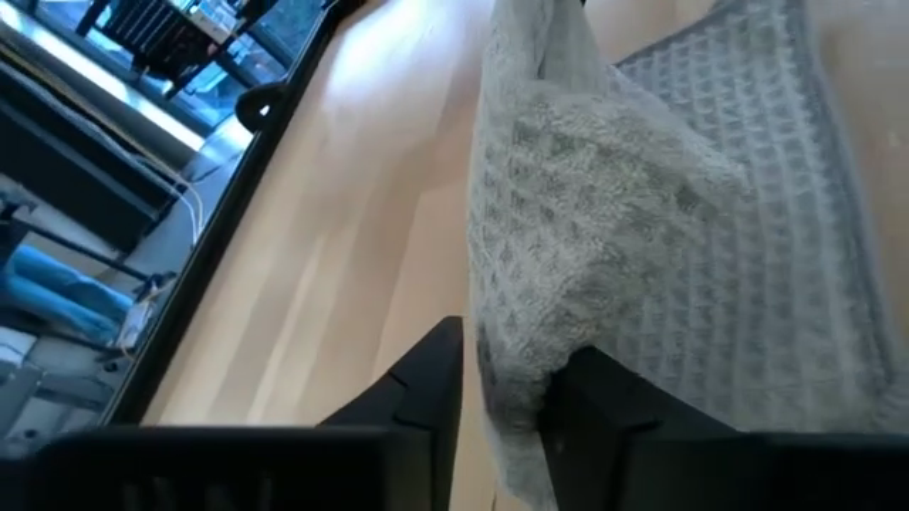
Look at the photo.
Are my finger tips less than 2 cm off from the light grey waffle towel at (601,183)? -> No
